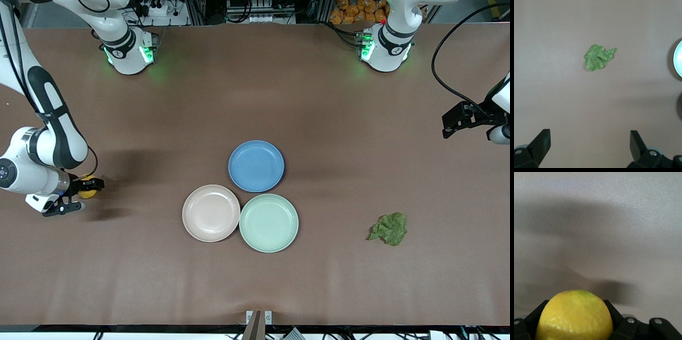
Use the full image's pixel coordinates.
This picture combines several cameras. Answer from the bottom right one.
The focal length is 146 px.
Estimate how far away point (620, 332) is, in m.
0.089
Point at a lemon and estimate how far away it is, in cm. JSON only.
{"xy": [574, 317], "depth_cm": 10.1}
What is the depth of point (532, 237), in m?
0.156
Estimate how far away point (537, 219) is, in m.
0.151
